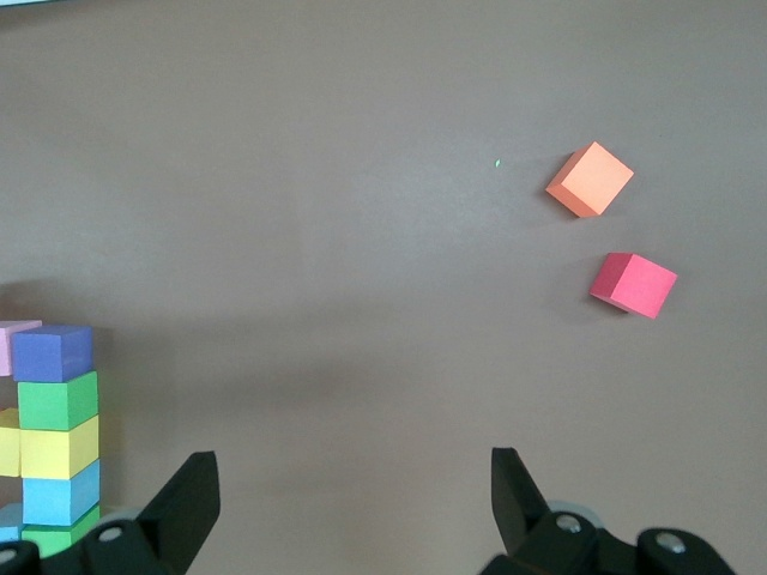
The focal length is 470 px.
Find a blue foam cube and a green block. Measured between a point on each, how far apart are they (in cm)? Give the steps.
Blue foam cube: at (52, 353), depth ≈ 54.9 cm
Green block: at (49, 406), depth ≈ 55.4 cm
Gap in the image plane ≈ 6.5 cm
Depth gap = 55.4 - 54.9 = 0.5 cm
Straight-line distance = √(gap in the image plane² + depth gap²) = √(6.5² + 0.5²) = 6.5 cm
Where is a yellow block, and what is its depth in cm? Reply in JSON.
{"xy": [52, 454], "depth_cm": 56.0}
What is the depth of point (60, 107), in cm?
58.7
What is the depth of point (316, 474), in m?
0.635
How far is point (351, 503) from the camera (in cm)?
63.9
